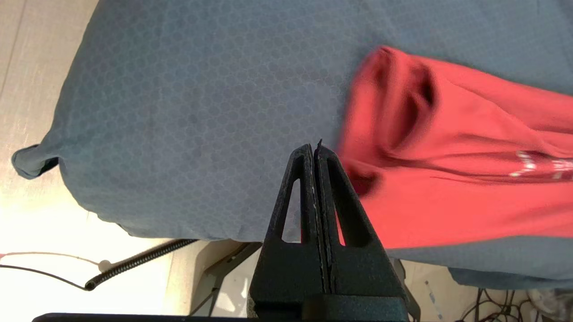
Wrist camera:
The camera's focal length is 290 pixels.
For this image, is pixel (58, 246) less than 20 inches away from the camera? Yes or no?
Answer: No.
distance camera pixel (285, 65)
Round it.
Answer: 8 inches.
Which is at less depth: pixel (485, 73) or pixel (242, 291)?
Answer: Pixel (485, 73).
distance camera pixel (63, 55)
Round it.
Answer: 25 inches.
If I drew a straight line from pixel (242, 291) to pixel (63, 55), how long would it be? Round it.
Answer: 25 inches.
Could you estimate how far pixel (254, 54) is from the camera? Round it.
Answer: 8 inches.
